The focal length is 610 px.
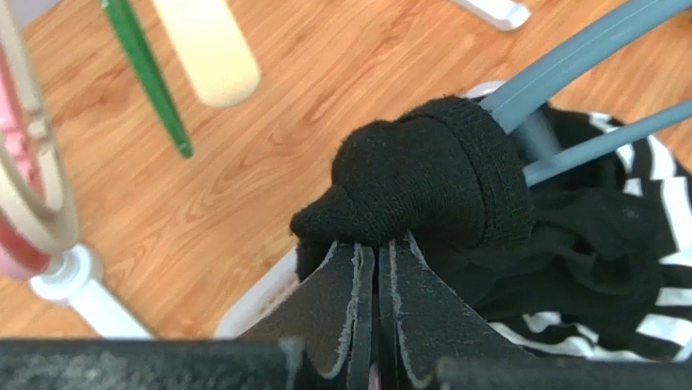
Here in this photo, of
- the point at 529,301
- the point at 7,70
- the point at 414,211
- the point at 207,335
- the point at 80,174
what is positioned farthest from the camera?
the point at 80,174

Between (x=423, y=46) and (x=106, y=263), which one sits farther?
(x=423, y=46)

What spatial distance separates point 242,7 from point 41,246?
560mm

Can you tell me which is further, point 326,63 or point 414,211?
point 326,63

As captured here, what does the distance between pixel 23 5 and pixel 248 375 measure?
0.801m

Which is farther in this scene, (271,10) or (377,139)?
(271,10)

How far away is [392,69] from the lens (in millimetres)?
673

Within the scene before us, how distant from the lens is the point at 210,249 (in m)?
0.609

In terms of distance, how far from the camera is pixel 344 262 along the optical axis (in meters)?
0.107

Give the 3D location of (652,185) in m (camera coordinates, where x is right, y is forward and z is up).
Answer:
(0.236, 0.455, 0.007)

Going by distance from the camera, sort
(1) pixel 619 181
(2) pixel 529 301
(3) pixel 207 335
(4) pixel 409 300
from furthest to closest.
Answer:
(3) pixel 207 335, (1) pixel 619 181, (2) pixel 529 301, (4) pixel 409 300

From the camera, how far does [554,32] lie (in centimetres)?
67.8

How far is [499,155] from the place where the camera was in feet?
0.421

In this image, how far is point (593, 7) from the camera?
0.689 meters

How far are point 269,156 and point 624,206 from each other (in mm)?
355

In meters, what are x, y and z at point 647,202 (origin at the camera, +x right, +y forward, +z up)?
(0.230, 0.453, -0.006)

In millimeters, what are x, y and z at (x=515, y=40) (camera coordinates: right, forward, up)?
(195, 677, 176)

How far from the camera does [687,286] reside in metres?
0.452

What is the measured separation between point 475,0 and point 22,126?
542 millimetres

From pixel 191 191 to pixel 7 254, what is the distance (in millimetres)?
436

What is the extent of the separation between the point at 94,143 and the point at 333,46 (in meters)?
0.280

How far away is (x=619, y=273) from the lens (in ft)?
1.382

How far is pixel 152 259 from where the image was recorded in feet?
1.999
